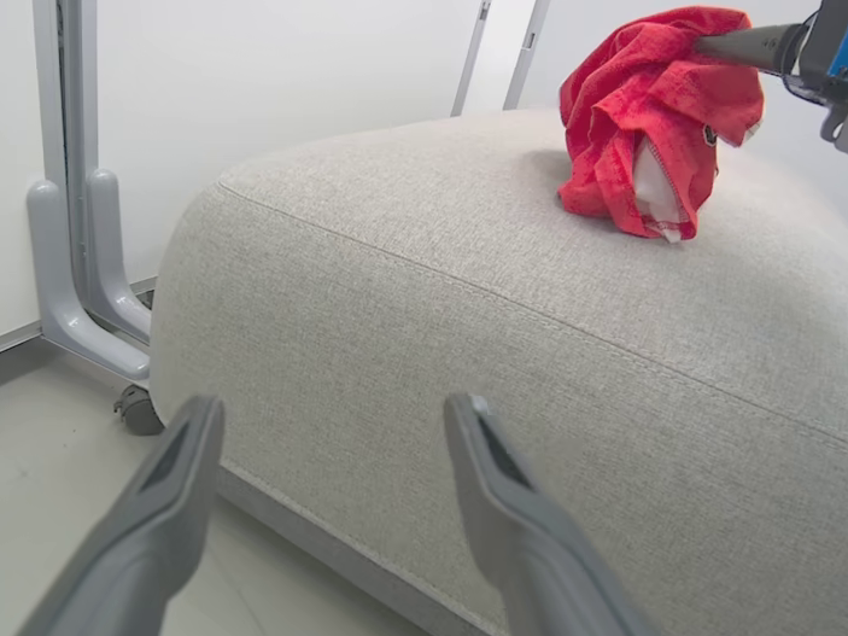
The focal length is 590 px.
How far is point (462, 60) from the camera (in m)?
1.41
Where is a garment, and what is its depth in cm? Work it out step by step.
Location: (655, 100)
Edges: (659, 235), (662, 13)
Apparent size = sqrt((662 - 659)^2 + (235 - 13)^2) = 222 px
Real size: about 14.1 cm
Depth = focal length * real size / apparent size = 590 * 14.1 / 222 = 37.5 cm
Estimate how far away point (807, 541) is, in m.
0.28
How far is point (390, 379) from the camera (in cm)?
37.2
